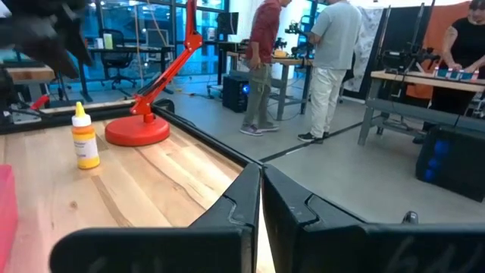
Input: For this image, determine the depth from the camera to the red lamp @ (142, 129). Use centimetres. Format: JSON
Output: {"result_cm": 58}
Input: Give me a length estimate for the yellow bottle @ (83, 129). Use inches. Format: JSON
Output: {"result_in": 5}
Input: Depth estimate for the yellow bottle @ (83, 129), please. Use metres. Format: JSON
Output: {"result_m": 0.42}
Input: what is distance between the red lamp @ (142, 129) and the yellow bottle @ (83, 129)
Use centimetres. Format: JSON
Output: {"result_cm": 16}
